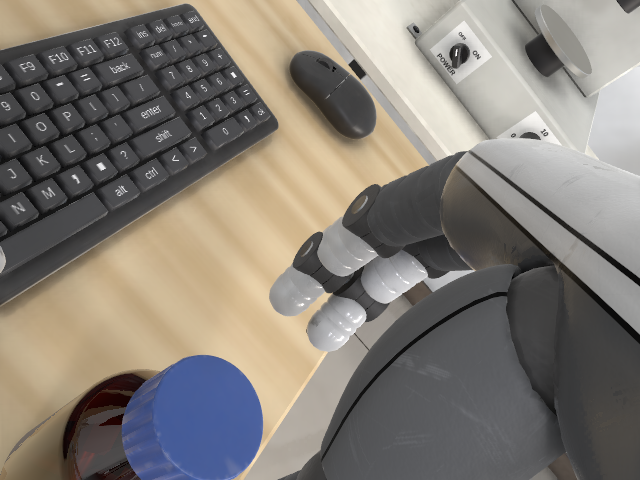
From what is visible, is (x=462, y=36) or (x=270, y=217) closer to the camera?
(x=270, y=217)

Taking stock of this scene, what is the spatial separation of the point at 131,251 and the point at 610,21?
0.839 meters

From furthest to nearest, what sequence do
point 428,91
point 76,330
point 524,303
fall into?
point 428,91 > point 76,330 > point 524,303

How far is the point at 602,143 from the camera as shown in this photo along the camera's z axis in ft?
4.613

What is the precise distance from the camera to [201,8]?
575mm

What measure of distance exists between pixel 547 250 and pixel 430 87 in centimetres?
78.7

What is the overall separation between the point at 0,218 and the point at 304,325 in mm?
230

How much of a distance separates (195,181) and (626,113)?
121.0cm

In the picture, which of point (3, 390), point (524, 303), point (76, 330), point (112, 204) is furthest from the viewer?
point (112, 204)

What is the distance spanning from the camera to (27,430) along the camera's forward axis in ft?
1.029

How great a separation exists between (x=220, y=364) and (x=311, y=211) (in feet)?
1.046

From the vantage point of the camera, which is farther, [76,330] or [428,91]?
[428,91]

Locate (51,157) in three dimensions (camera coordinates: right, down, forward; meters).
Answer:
(-0.164, -0.050, 0.370)

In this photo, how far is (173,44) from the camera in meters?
0.488

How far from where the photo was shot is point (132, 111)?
1.409 ft

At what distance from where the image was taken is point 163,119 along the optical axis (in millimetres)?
451

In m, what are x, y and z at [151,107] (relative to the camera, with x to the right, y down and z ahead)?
(-0.123, -0.097, 0.444)

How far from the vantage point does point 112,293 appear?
38.1cm

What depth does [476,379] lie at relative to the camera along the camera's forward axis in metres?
0.081

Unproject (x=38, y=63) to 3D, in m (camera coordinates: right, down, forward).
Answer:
(-0.182, -0.114, 0.392)

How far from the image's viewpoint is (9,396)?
0.315m

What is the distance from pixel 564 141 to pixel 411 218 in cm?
76.7

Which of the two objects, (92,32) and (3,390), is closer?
(3,390)
